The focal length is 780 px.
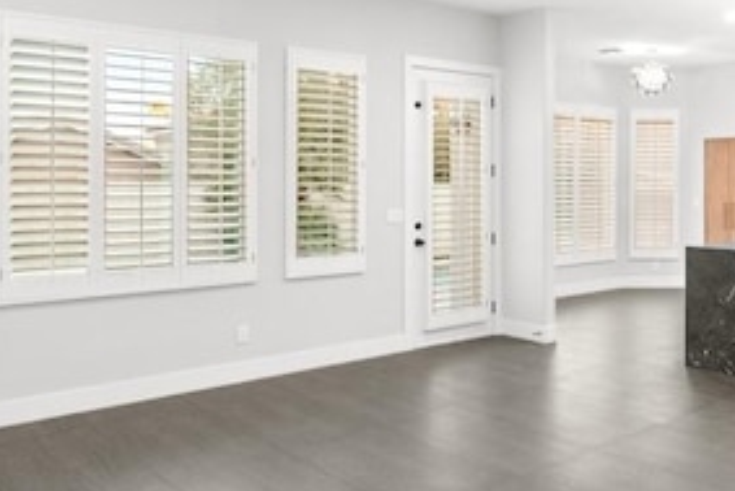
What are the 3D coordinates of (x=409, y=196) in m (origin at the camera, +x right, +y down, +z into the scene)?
(0.40, -0.43, 6.80)

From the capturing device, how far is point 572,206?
10.00m

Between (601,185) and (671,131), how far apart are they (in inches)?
51.1

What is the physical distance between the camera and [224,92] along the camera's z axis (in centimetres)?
592

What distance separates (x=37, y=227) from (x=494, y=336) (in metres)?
3.85

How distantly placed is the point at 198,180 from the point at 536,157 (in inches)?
115

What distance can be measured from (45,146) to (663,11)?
16.5 ft

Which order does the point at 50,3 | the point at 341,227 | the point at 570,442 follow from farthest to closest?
the point at 341,227 → the point at 50,3 → the point at 570,442

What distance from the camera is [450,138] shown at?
23.0ft

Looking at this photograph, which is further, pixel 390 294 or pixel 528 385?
pixel 390 294

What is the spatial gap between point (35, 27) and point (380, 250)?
9.48ft

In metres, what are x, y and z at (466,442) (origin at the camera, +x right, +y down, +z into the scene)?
(0.58, 1.10, 4.41)

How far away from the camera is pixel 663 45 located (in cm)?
841

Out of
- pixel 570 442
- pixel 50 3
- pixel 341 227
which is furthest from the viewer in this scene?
pixel 341 227

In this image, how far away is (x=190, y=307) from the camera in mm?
5903

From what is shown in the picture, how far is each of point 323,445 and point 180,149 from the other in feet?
7.80

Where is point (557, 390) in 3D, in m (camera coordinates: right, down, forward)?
(1.34, 1.02, 5.36)

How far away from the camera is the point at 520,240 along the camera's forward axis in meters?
7.12

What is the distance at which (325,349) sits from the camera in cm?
646

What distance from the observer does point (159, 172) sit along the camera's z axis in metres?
5.72

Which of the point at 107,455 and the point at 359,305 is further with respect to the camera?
the point at 359,305

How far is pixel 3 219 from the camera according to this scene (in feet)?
17.2
